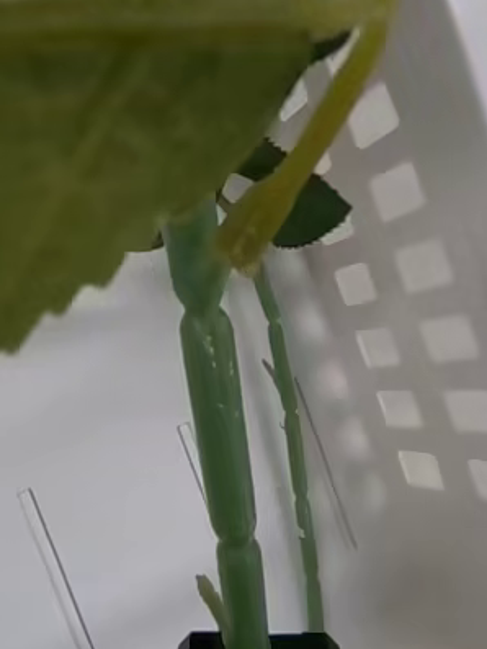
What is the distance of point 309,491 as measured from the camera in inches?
9.81

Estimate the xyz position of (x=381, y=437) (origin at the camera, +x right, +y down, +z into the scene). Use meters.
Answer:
(0.055, 0.045, 0.253)

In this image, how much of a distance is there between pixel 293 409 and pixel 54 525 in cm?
9.6

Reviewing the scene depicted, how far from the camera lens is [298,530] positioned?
0.808 feet

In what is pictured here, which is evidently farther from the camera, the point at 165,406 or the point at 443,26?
the point at 165,406

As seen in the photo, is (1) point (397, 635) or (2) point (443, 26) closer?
(2) point (443, 26)

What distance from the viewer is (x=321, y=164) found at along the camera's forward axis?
0.763ft

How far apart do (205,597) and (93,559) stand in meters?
0.04

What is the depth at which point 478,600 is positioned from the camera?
23.0 cm

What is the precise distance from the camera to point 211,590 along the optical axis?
0.23 metres

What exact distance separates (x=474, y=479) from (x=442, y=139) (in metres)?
0.11

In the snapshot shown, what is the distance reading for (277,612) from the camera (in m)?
0.24

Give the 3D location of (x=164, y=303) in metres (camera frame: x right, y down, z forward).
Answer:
(-0.029, -0.008, 0.237)

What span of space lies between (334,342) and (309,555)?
0.08 meters

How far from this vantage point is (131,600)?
0.23 meters

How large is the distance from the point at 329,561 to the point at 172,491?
2.74 inches

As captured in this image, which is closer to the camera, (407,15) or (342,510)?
(407,15)

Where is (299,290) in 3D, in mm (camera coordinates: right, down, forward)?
(22, -13, 253)

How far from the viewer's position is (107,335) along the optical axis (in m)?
0.23

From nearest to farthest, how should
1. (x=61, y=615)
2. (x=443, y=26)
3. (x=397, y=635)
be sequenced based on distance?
(x=443, y=26) < (x=61, y=615) < (x=397, y=635)

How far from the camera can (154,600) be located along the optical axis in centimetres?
22.9

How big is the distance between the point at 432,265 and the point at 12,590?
6.91 inches

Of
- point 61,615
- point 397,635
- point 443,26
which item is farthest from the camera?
point 397,635
